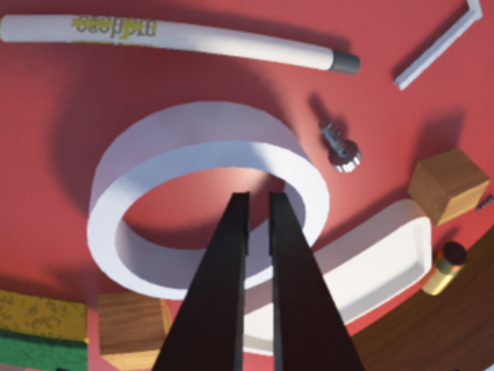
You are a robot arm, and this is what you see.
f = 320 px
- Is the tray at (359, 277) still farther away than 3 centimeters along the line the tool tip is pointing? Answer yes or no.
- Yes
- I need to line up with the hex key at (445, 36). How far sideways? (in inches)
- Right by 3.2 inches
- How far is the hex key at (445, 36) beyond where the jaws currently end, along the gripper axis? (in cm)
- 3.8 centimeters
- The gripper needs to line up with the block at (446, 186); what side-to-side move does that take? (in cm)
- Right by 10.3 centimeters
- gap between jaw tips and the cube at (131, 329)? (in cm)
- 11.1 centimeters
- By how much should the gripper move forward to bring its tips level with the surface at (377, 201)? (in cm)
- 4.7 centimeters
